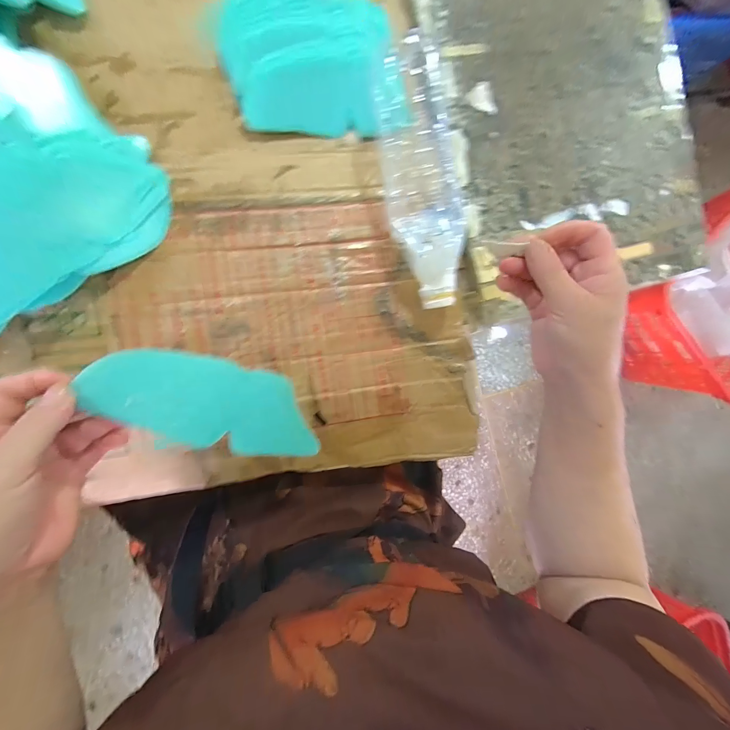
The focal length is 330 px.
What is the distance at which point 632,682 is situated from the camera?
0.514 ft

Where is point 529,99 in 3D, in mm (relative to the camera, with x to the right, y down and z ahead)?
(178, -286, 353)

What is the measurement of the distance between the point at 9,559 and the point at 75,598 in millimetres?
1149

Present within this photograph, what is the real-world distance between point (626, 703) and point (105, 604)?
1.388 metres

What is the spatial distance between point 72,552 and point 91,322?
1.073 m

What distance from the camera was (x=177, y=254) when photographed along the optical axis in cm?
30.9

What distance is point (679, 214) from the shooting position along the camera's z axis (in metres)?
0.389

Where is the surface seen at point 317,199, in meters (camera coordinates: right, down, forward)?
(-0.048, -0.169, 0.332)

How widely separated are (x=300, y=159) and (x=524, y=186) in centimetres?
24.0

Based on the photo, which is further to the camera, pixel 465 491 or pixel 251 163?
pixel 465 491

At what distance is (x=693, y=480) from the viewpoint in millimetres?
1409

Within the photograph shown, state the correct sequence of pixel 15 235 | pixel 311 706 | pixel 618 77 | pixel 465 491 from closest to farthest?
pixel 311 706 < pixel 15 235 < pixel 618 77 < pixel 465 491

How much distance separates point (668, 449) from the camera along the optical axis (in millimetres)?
1376

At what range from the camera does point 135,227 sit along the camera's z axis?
0.293 meters

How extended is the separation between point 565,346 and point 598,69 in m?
0.357

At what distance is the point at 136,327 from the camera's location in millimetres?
304

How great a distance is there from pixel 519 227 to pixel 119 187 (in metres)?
0.386

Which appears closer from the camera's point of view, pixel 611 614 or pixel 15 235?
pixel 611 614

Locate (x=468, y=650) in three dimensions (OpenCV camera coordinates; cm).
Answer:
(5.4, 14.9, 17.0)

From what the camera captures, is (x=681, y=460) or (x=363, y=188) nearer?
(x=363, y=188)

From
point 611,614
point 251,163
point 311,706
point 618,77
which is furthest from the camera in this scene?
point 618,77

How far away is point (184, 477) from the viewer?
0.333 metres

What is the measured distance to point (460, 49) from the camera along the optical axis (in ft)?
1.109
